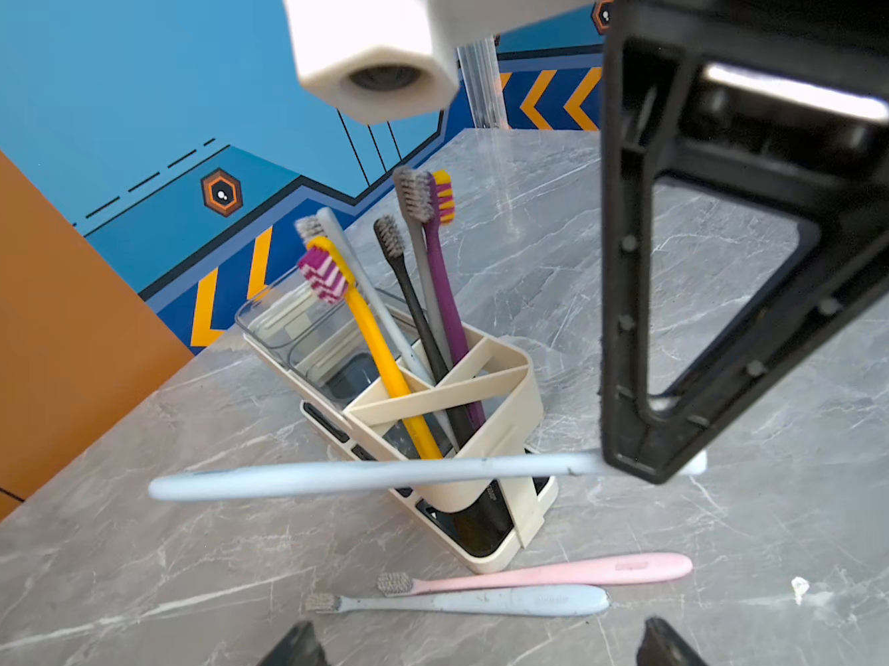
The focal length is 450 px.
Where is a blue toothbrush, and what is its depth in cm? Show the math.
Location: (480, 602)
Opposite edges: (307, 601), (609, 601)
Size in pixels = 609 - 307 = 302 px
Real size ≈ 18.9 cm
Distance from the camera = focal length × real size / size in pixels = 450 × 18.9 / 302 = 28.2 cm
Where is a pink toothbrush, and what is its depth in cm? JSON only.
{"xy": [547, 573], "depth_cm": 26.3}
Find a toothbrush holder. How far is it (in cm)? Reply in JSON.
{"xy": [518, 406], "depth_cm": 21.5}
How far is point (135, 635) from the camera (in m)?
0.309
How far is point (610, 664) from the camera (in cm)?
23.3
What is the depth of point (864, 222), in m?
0.075
